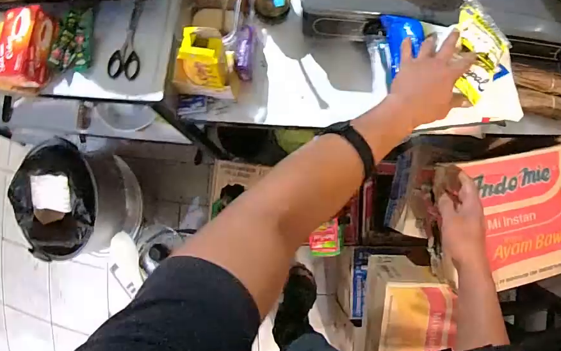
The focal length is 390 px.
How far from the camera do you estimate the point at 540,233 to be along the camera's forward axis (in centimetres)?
57.6

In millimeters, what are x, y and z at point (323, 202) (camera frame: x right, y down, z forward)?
(40, 26, 372)

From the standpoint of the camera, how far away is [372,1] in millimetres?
606

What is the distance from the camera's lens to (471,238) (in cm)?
47.9

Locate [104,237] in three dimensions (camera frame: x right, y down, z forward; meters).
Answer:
(-0.582, 0.222, 1.192)

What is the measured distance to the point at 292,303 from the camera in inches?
49.91

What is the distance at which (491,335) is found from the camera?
0.42 metres

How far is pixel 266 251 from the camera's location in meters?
0.31

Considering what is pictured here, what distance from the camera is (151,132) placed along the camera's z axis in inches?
35.81

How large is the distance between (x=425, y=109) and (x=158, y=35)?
0.44 m

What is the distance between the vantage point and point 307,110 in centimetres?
70.2

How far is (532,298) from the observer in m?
1.09

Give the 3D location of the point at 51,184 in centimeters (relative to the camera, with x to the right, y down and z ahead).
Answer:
(-58.9, 5.1, 88.3)
